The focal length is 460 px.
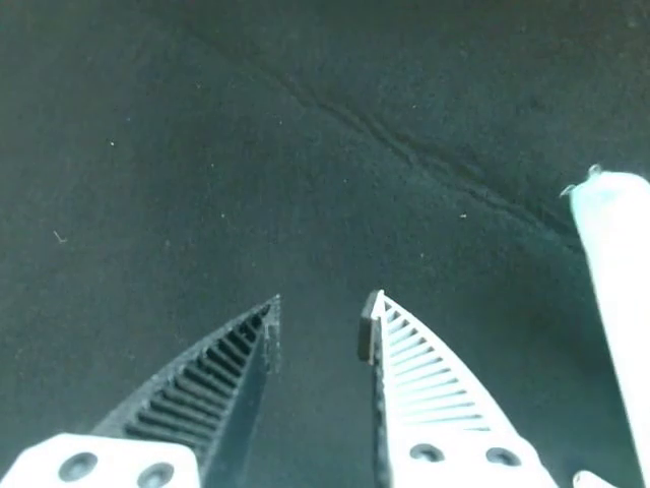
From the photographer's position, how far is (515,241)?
8.54 inches

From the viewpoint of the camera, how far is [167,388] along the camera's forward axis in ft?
0.30

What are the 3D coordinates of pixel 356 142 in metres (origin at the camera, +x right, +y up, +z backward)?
(0.021, 0.047, -0.228)

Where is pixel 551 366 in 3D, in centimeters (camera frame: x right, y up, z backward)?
(10.7, -5.8, -20.9)

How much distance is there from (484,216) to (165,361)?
0.17 meters

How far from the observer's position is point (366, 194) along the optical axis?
225 millimetres

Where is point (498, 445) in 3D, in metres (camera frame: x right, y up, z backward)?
(0.030, -0.034, -0.076)

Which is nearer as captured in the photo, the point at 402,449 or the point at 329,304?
the point at 402,449

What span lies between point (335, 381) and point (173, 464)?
15.3cm

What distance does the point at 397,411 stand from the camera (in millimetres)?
87

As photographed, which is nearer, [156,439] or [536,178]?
[156,439]

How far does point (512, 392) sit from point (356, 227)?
10.3cm

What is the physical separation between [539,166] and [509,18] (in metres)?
0.08

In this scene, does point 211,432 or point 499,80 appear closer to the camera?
point 211,432

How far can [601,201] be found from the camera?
211 millimetres

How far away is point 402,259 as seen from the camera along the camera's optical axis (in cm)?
22.0

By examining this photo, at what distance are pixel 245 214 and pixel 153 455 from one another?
164 mm

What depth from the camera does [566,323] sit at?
0.21 meters

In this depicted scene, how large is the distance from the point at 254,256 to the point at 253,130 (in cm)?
6.4

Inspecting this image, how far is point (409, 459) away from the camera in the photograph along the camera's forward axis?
0.241 feet

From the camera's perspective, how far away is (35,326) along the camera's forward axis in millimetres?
232
